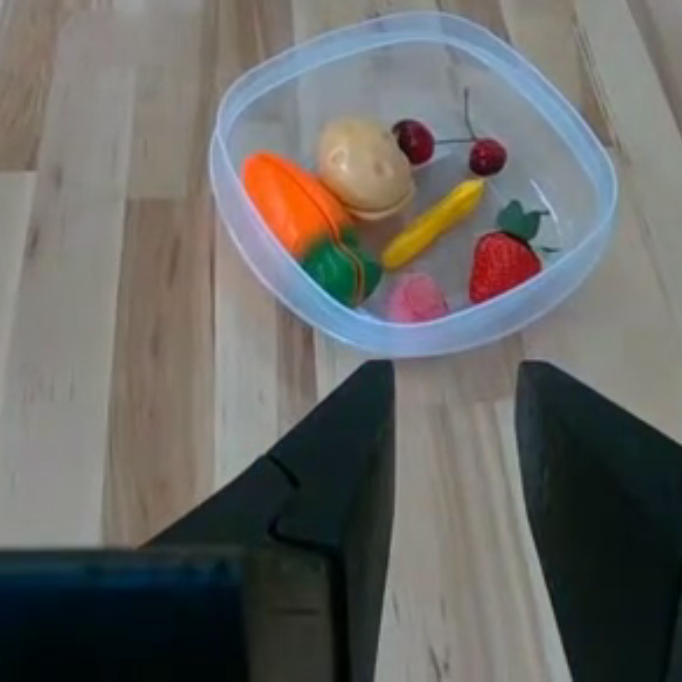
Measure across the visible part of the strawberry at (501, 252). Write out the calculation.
Actual span ≈ 3.0 cm
Edges: (474, 250), (537, 255)
Span in the image = sqrt((537 - 474)^2 + (255 - 250)^2) = 63 px
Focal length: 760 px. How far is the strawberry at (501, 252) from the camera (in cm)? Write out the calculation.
Depth = focal length * actual span / span in the image = 760 * 3.0 / 63 = 36.2 cm
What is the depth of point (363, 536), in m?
0.073
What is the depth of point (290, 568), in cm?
4.5
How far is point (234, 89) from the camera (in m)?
0.407
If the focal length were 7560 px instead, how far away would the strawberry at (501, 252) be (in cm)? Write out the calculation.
Depth = focal length * actual span / span in the image = 7560 * 3.0 / 63 = 360.0 cm
